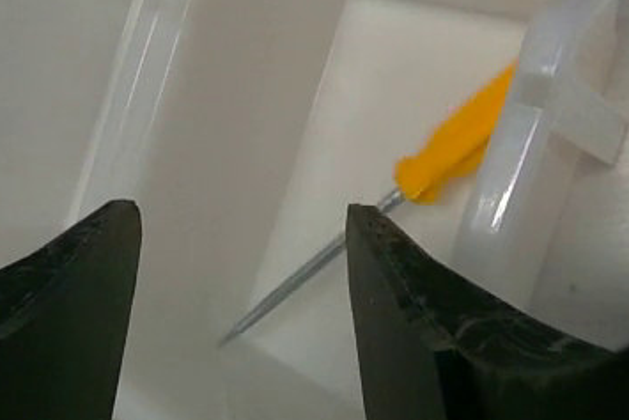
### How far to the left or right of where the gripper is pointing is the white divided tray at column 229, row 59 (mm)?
7 to the left

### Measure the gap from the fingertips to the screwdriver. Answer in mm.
96

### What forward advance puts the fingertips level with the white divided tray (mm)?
88

